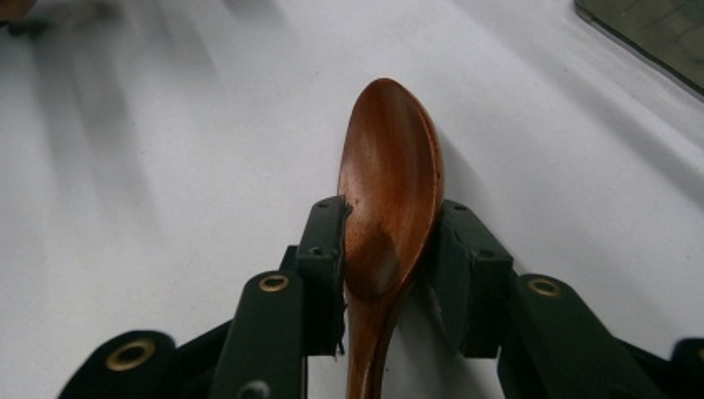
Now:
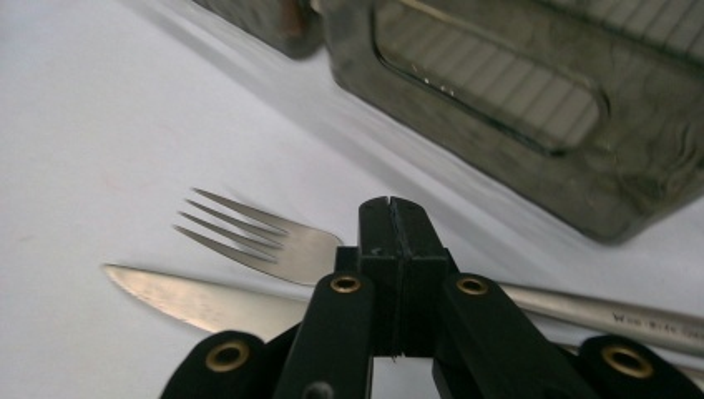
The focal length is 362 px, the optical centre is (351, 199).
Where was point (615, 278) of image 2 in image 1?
out of view
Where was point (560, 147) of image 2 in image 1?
out of view
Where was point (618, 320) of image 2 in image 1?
out of view
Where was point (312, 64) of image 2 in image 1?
out of view
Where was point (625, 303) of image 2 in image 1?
out of view
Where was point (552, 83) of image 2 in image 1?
out of view
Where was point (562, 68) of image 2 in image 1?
out of view
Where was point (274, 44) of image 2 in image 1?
out of view
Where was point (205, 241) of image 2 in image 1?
out of view
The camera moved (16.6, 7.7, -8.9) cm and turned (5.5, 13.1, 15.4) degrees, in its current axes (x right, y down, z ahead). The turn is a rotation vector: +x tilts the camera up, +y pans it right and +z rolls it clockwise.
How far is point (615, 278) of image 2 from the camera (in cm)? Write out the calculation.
Match in image 1: out of view, so can't triangulate
Depth by eye ≈ 12.9 cm
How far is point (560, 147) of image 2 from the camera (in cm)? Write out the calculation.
Match in image 1: out of view, so can't triangulate
Depth by eye ≈ 11.6 cm
